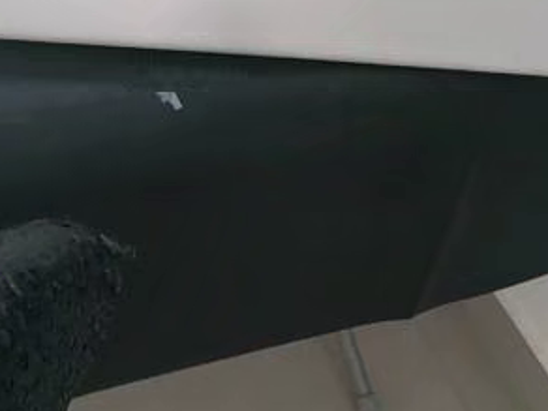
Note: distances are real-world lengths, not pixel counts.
The spot at pixel (72, 299) and the spot at pixel (543, 2) are 94 millimetres apart.
Between the spot at pixel (72, 299) and the spot at pixel (543, 2), the one that lies farther from the camera is the spot at pixel (543, 2).
The spot at pixel (340, 160) is at a depth of 155 millimetres.
Between the spot at pixel (250, 151) and the spot at pixel (30, 396), the one more in the foreground is the spot at pixel (30, 396).
Measured from the camera, the spot at pixel (541, 85) is 154 millimetres away.
In camera coordinates, the spot at pixel (498, 87) has a depth of 152 millimetres.
